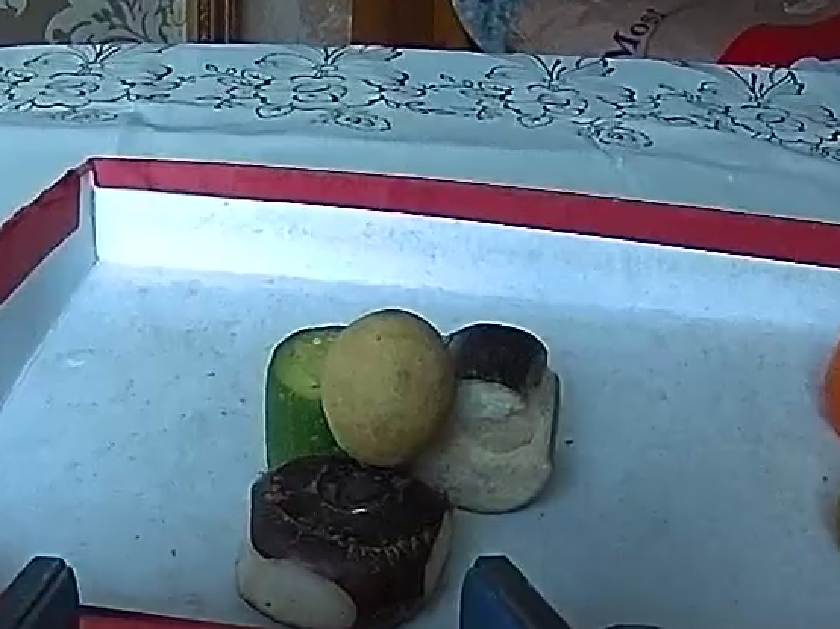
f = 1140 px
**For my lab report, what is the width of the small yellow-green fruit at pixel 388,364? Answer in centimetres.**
2.7 cm

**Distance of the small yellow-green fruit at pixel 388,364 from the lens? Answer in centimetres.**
22.6 cm

